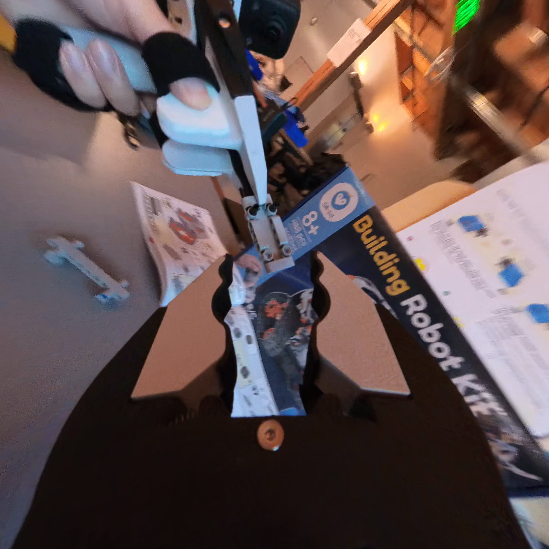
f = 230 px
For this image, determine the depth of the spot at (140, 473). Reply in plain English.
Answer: The depth of the spot at (140, 473) is 0.04 meters.
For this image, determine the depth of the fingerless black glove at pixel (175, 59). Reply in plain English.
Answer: The depth of the fingerless black glove at pixel (175, 59) is 0.12 meters.
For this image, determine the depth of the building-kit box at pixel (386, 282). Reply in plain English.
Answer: The depth of the building-kit box at pixel (386, 282) is 0.23 meters.
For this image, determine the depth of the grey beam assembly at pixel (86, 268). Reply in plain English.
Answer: The depth of the grey beam assembly at pixel (86, 268) is 0.20 meters.
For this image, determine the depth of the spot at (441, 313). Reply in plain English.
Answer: The depth of the spot at (441, 313) is 0.20 meters.
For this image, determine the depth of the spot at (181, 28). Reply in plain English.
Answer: The depth of the spot at (181, 28) is 0.15 meters.
